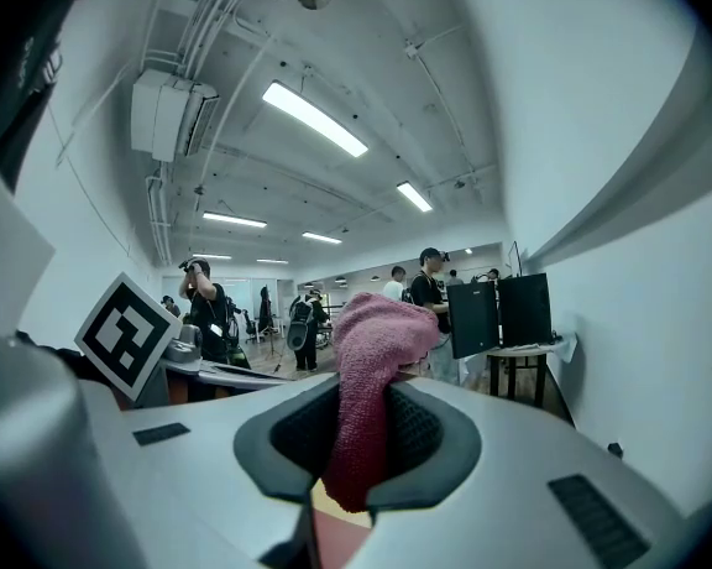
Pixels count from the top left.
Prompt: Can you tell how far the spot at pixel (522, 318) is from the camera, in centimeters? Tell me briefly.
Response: Relative to the camera, the spot at pixel (522, 318) sits at a depth of 102.3 cm.

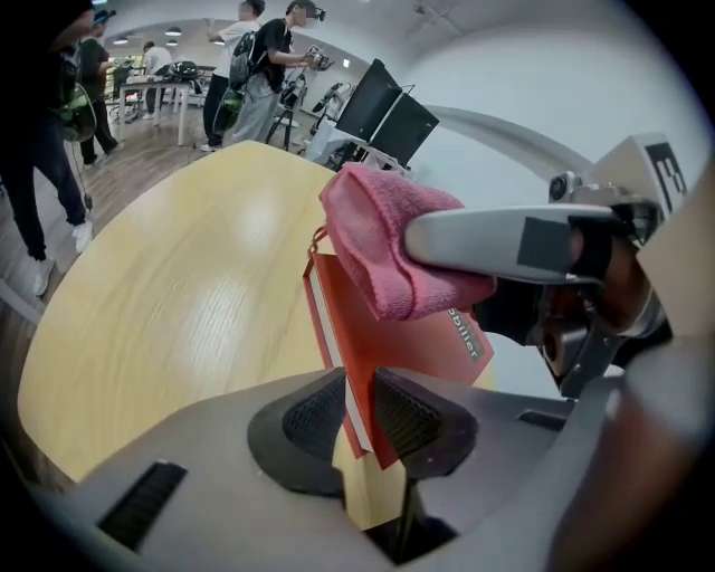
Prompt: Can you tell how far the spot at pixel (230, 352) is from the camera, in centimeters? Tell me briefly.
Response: Relative to the camera, the spot at pixel (230, 352) sits at a depth of 9.7 cm.

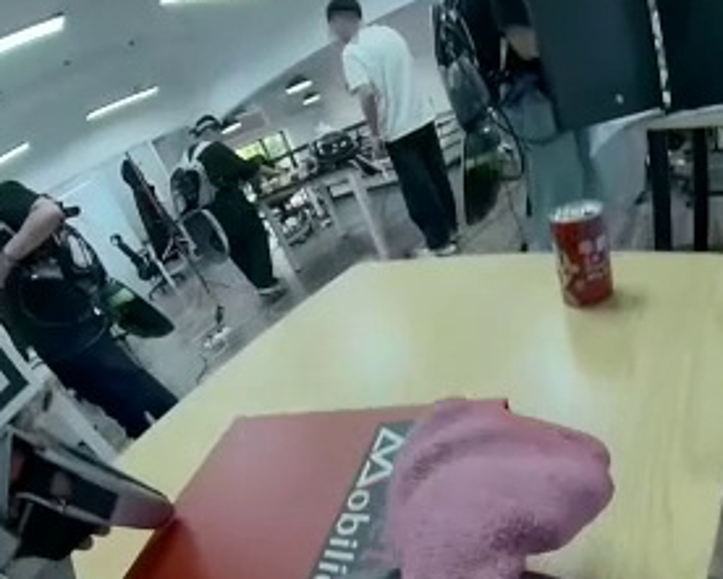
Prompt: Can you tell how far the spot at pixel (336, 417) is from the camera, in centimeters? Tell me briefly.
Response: Relative to the camera, the spot at pixel (336, 417) sits at a depth of 28.9 cm.

